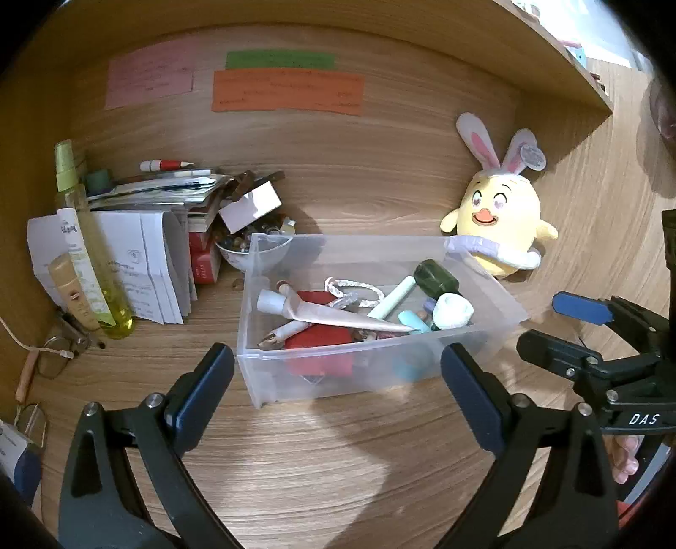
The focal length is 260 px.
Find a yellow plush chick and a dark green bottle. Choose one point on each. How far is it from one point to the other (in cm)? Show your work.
Yellow plush chick: pixel (499, 228), depth ~ 33.3 cm
Dark green bottle: pixel (435, 281), depth ~ 30.7 cm
Difference across the image ~ 14.4 cm
Depth difference = 33.3 - 30.7 = 2.6 cm
Total distance = sqrt(difference across the image**2 + depth difference**2) = sqrt(14.4**2 + 2.6**2) = 14.6 cm
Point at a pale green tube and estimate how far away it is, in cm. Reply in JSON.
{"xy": [391, 302], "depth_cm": 29.8}
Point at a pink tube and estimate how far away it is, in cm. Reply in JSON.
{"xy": [330, 313], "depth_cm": 23.0}
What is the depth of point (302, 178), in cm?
36.2
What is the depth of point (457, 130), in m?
0.366
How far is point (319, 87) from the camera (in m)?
0.290
